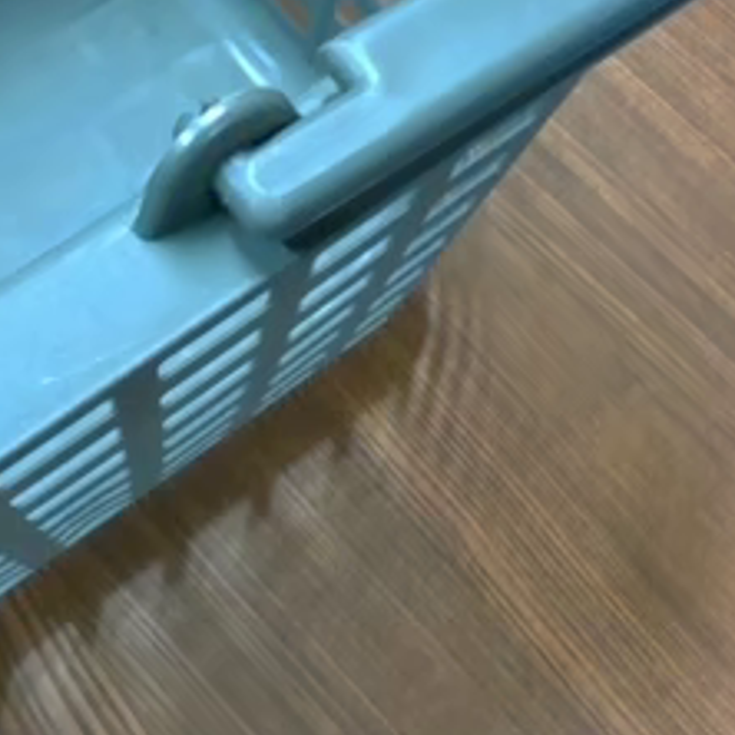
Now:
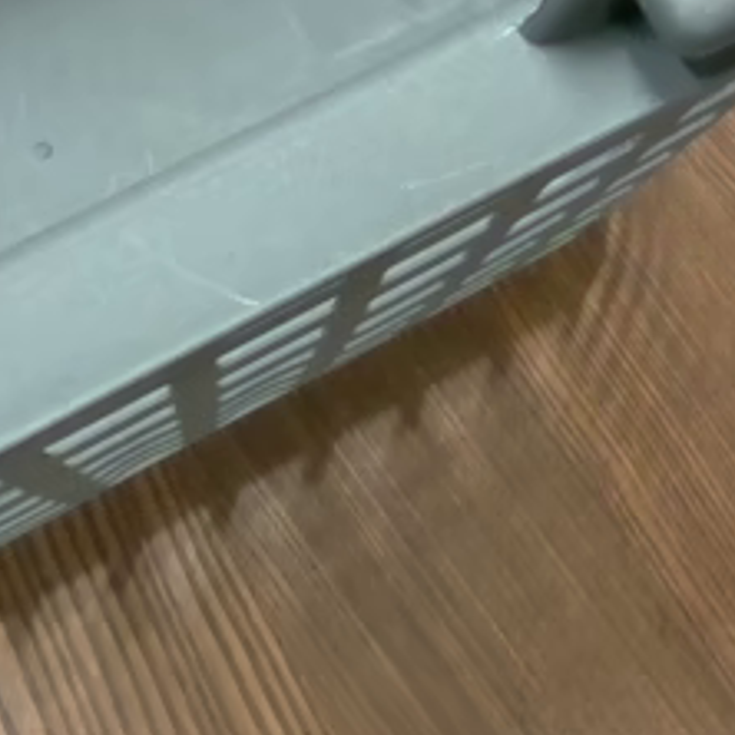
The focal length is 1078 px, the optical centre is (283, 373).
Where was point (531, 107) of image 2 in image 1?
[147, 297]
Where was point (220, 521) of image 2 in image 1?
[87, 635]
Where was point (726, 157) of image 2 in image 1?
[530, 220]
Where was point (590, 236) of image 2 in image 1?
[411, 311]
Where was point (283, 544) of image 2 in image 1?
[151, 648]
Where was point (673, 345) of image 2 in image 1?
[503, 405]
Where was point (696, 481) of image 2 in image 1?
[540, 532]
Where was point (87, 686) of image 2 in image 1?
out of view
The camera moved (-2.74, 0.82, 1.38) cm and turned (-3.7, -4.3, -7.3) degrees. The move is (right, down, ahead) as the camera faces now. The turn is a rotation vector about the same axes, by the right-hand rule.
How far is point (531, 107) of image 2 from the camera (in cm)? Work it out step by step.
Match in image 1: (147, 297)
Lens distortion: small
Without the rotation = (147, 297) rotated by (3.7, 4.3, 7.3) degrees = (243, 216)
Parallax in x = 243 - 531 = -288 px
Pixels from centre = 243 - 283 = -40 px
Depth = (focal length × move right - pixels from centre × move ahead) / parallax = (1078 × (-2.74) - (-40) × 1.38) / (-288) = (-2953.72 - (-55.2)) / (-288) = -2898.52 / (-288) = 10.1 cm
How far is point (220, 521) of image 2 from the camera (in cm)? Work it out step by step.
Match in image 1: (87, 635)
Lens distortion: small
Without the rotation = (87, 635) rotated by (3.7, 4.3, 7.3) degrees = (145, 539)
Parallax in x = 145 - 220 = -75 px
Pixels from centre = 145 - 283 = -138 px
Depth = (focal length × move right - pixels from centre × move ahead) / parallax = (1078 × (-2.74) - (-138) × 1.38) / (-75) = (-2953.72 - (-190.44)) / (-75) = -2763.28 / (-75) = 36.8 cm
